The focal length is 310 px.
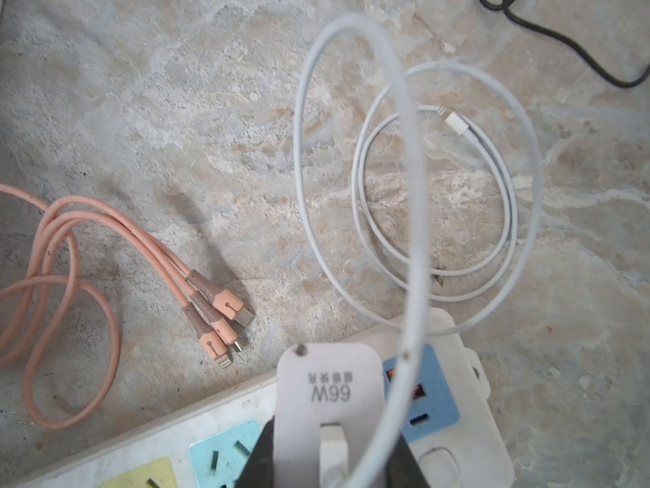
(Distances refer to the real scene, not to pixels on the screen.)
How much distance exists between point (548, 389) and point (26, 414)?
288mm

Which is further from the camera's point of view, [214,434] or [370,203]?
[370,203]

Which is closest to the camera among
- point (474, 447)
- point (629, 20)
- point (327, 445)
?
point (327, 445)

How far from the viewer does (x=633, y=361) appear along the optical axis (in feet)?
0.510

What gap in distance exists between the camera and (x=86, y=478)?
13.4 cm

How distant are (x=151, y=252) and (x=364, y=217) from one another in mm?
114

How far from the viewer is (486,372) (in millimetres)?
159

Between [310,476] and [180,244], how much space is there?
0.489ft

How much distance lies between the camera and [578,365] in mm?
157

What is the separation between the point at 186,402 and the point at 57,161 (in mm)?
159

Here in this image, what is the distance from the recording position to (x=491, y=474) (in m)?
0.126

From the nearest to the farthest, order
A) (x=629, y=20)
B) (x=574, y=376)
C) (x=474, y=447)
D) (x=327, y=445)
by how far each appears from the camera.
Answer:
(x=327, y=445), (x=474, y=447), (x=574, y=376), (x=629, y=20)

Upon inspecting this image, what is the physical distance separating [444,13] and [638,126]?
130 millimetres

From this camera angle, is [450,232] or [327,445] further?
[450,232]

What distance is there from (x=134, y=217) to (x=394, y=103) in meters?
0.168

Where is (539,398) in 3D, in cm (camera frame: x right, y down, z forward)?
(11.5, 7.7, 15.5)

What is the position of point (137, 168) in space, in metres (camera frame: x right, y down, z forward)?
(-0.113, -0.042, 0.191)

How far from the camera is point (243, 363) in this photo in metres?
0.167

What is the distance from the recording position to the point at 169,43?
0.672 feet

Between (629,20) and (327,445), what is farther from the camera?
(629,20)

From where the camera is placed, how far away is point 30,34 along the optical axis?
0.695 ft

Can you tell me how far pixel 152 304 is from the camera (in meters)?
0.176

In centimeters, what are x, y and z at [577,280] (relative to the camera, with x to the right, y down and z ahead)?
(14.0, 2.0, 16.4)
